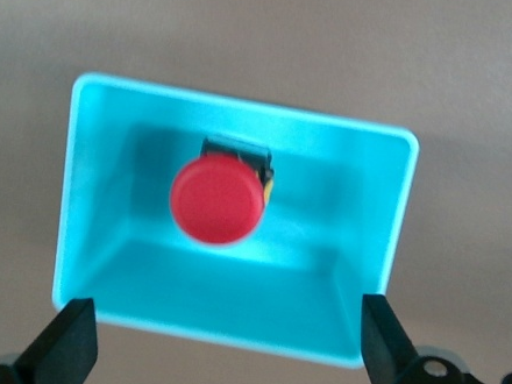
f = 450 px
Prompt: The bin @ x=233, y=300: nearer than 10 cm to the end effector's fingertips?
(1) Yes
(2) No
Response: 1

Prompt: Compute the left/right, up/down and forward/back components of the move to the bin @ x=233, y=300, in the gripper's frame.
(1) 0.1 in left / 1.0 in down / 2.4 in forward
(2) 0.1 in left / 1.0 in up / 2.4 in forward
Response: 1

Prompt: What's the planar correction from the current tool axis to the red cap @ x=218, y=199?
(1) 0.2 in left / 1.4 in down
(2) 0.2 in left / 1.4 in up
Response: 2

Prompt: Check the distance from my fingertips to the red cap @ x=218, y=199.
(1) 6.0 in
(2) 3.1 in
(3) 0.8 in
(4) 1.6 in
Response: 4

